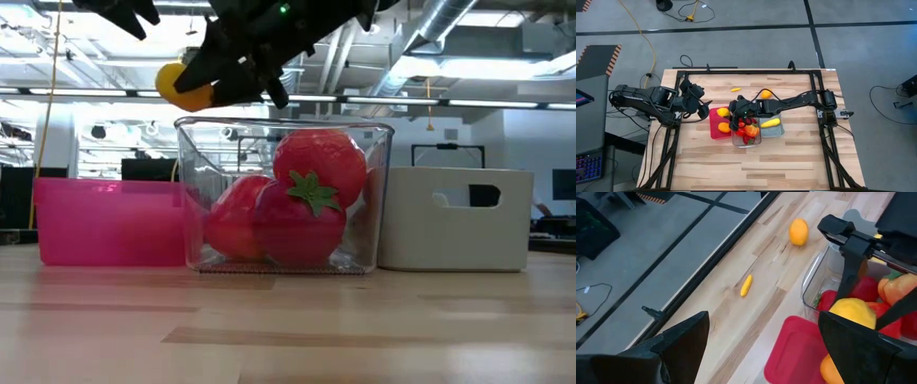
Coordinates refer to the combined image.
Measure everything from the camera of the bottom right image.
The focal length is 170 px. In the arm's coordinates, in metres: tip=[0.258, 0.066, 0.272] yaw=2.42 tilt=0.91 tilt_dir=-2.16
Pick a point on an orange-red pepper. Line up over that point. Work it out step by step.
Orange-red pepper: at (898, 288)
Going straight down, the gripper lands at: (777, 370)
Offset right in the picture: about 0.201 m
Offset up in the picture: about 0.100 m
Picture right, in the arm's axes = (cos(yaw), sin(yaw)) = (cos(2.42), sin(2.42)) = (-0.751, 0.661)
Picture up, in the arm's axes = (-sin(yaw), cos(yaw)) = (-0.661, -0.751)
Move = offset right * picture right + offset up * picture up = 0.201 * (-0.751, 0.661) + 0.100 * (-0.661, -0.751) = (-0.217, 0.058) m
Goal = tip + move = (0.258, 0.066) + (-0.217, 0.058) = (0.041, 0.124) m
Length of the move = sqrt((-0.217)^2 + 0.058^2) = 0.225 m
Lined up before moving (within 0.02 m)? 0.225 >= 0.02, so no
